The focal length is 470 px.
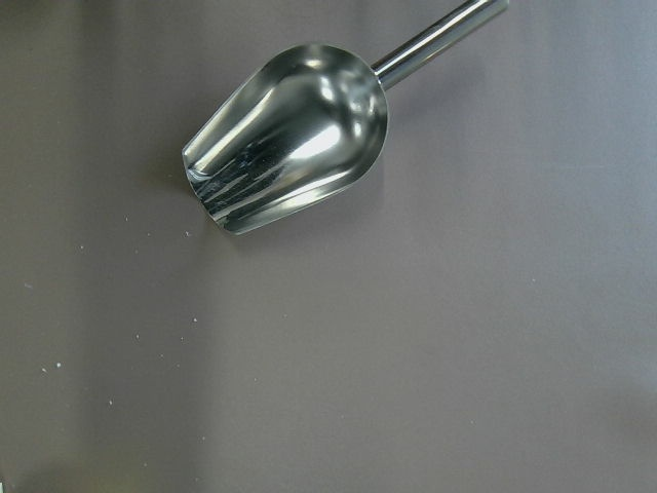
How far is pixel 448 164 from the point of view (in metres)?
0.35

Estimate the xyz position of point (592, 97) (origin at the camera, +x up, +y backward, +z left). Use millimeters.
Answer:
(111, -355, -197)

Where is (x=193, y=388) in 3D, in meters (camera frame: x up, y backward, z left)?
(-0.105, -0.345, 0.099)

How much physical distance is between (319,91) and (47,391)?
0.940 feet

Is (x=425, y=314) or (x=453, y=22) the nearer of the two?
(x=453, y=22)

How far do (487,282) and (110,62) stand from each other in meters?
0.32

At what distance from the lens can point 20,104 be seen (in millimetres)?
336

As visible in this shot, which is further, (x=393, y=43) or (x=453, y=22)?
(x=393, y=43)

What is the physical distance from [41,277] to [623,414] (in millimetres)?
442

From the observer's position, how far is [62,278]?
1.114ft

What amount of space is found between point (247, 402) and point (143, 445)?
8.1 centimetres

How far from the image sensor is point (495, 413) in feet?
1.17

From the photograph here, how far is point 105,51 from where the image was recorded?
339mm

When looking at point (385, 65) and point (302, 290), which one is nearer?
point (385, 65)

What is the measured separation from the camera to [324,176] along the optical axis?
324 millimetres

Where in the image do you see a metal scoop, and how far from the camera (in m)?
[287, 134], 0.320 m

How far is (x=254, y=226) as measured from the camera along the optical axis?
0.34 meters

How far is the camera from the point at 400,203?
0.35m
